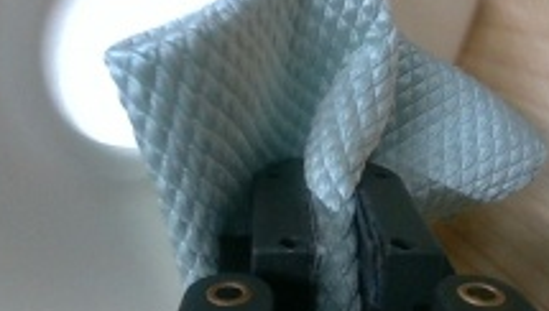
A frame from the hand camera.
Compare the depth of the spot at 501,54 and the spot at 481,304; which is closer to the camera?
Answer:
The spot at 481,304.
For this photo, is the spot at 323,289 or the spot at 325,103 closer to the camera?
Answer:
The spot at 323,289.
how far away is the spot at 348,195 from the camera in this shot
Answer:
Around 0.095 m.
In this picture, how far from the camera is the spot at 343,210?
Answer:
Around 0.093 m.
